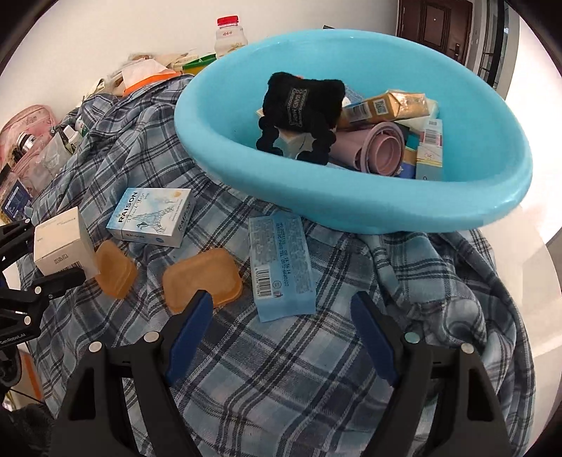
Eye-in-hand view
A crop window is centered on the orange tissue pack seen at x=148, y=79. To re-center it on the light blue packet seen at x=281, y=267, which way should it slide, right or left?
right
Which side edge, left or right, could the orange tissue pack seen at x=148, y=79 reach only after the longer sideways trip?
right
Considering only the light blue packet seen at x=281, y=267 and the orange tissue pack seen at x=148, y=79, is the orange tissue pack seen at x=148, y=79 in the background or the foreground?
the background
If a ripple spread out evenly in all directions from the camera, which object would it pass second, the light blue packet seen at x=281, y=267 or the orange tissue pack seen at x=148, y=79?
the orange tissue pack
